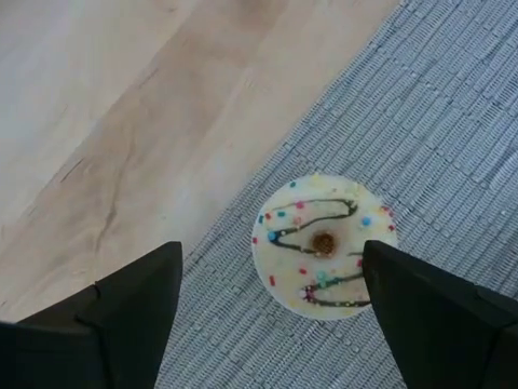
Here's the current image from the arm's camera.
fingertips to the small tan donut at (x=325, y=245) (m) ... 0.02
